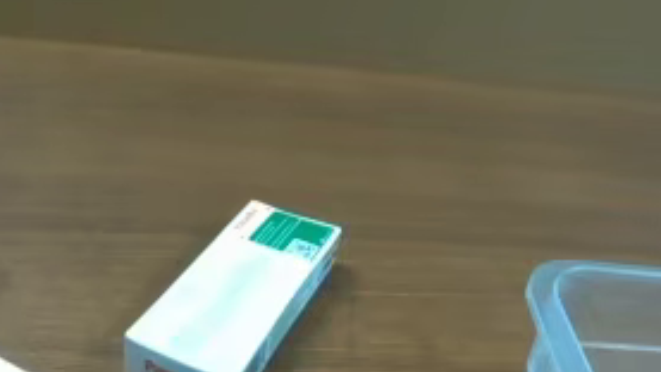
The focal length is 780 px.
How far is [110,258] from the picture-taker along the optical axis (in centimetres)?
38.1

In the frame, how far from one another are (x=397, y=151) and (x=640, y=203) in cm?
16.1

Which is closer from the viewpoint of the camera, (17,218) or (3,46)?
(17,218)

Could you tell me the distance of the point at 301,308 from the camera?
14.16 inches

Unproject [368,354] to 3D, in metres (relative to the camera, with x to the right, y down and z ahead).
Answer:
(0.016, 0.075, 0.351)

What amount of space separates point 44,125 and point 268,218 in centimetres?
18.6

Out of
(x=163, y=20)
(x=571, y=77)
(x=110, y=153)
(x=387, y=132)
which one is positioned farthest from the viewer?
(x=571, y=77)

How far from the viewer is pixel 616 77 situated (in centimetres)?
65.4

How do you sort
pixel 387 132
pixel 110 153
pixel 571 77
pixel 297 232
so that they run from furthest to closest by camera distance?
pixel 571 77
pixel 387 132
pixel 110 153
pixel 297 232

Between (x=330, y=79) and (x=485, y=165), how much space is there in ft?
0.482

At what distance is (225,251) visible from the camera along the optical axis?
1.165 feet

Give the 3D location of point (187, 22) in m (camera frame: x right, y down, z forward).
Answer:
(-0.111, -0.126, 0.590)

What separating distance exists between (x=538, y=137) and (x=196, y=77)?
25.5 cm

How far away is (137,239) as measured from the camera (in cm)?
39.7

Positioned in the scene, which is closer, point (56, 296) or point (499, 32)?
point (56, 296)

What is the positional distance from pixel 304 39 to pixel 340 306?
29.1cm

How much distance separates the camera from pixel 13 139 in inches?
18.10

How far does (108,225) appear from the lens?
40.3 centimetres

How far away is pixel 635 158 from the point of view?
571 millimetres

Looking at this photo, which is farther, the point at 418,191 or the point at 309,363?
the point at 418,191

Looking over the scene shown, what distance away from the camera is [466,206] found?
18.76 inches

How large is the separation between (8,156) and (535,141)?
14.10 inches

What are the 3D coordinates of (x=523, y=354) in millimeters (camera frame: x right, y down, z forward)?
(90, 78, 369)
